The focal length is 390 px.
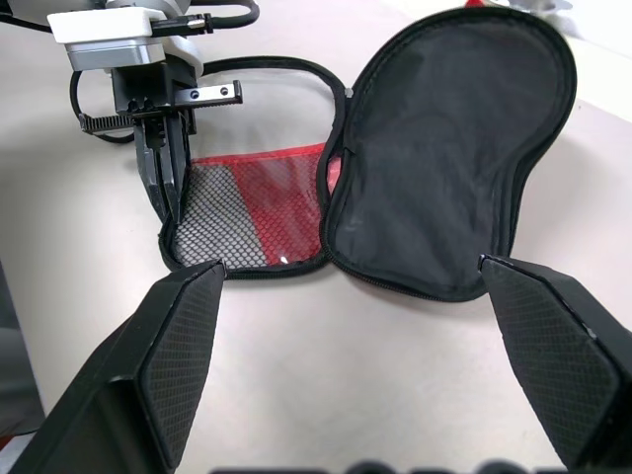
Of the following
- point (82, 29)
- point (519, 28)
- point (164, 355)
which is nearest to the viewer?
point (164, 355)

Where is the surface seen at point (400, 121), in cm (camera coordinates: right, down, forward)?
(6.7, -8.2, 28.5)

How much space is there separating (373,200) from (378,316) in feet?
0.250

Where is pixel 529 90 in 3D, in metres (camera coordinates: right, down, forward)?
(0.149, -0.097, 0.260)

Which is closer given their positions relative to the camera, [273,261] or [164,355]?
[164,355]

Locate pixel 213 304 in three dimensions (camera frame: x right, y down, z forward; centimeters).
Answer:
(-2.3, 1.7, 9.6)

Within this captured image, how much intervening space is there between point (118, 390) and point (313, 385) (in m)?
0.169

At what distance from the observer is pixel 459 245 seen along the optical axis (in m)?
0.238

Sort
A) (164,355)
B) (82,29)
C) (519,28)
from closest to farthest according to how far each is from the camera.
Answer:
(164,355) → (82,29) → (519,28)

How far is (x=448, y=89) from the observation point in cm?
27.9

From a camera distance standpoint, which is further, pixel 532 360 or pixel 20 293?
pixel 20 293

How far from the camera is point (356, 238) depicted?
0.252 m

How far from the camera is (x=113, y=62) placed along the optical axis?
202mm

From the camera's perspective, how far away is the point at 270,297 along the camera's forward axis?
247mm

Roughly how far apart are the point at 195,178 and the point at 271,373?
0.152 metres

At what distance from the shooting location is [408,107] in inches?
11.23

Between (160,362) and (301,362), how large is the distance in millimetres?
166

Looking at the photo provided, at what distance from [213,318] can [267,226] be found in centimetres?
16.8

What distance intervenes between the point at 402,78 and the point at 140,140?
0.191 metres

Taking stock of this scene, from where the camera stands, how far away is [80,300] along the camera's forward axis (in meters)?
0.242

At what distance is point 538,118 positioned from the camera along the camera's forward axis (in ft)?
0.825

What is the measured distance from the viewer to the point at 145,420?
62 millimetres

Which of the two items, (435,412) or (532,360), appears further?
(435,412)
